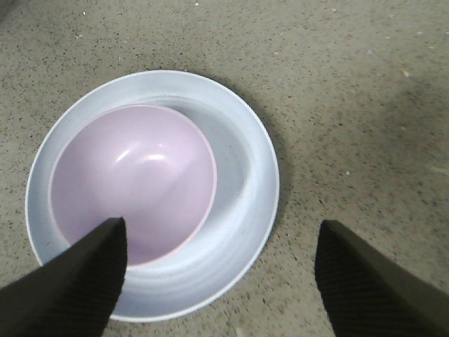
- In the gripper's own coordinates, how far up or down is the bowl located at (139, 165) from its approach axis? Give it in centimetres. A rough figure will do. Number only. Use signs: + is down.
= 5
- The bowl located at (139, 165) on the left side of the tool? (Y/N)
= Y.
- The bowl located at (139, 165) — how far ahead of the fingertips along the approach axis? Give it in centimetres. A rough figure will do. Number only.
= 20
